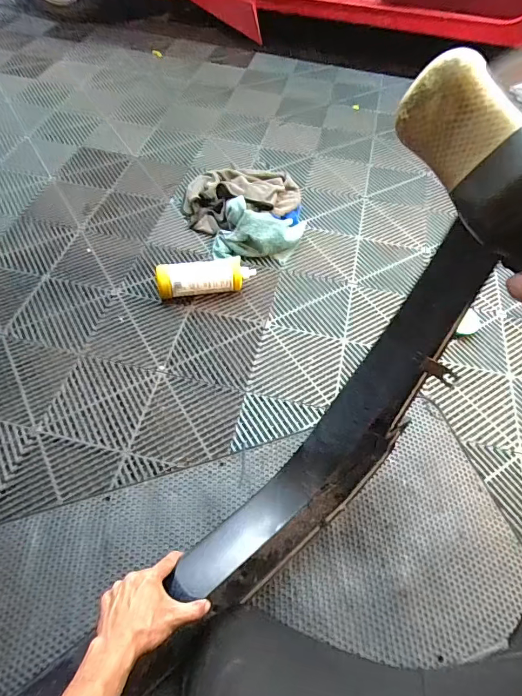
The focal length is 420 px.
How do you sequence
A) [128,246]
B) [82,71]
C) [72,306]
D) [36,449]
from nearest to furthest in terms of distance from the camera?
1. [36,449]
2. [72,306]
3. [128,246]
4. [82,71]

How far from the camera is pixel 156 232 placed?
48.11 inches

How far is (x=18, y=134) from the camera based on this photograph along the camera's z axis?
1.490m

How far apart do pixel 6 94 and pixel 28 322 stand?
1.217 m

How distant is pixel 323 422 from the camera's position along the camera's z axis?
654 millimetres

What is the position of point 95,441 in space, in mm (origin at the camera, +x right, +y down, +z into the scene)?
(-333, 189, 854)

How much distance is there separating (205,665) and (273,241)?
0.909m

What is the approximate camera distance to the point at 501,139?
0.255 m

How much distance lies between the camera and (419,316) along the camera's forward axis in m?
0.548

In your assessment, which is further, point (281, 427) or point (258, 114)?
point (258, 114)

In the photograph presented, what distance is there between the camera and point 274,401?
924mm

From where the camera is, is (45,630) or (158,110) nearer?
(45,630)

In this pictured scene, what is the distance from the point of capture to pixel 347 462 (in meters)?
0.783

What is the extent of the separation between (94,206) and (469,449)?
1.174 metres

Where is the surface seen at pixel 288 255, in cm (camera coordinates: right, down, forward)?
(7.5, -25.2, 116.2)

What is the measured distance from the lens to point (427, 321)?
0.547 meters

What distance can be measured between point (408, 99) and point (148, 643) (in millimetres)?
612

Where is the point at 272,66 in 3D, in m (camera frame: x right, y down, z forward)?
(0.046, -1.179, 1.778)

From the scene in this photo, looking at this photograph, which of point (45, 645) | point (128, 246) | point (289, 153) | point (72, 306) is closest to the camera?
point (45, 645)

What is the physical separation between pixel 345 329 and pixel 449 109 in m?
0.785

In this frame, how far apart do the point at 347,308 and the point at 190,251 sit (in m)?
0.461

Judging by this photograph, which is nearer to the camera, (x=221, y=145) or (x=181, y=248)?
(x=181, y=248)

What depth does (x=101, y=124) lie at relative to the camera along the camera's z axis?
150.9 centimetres
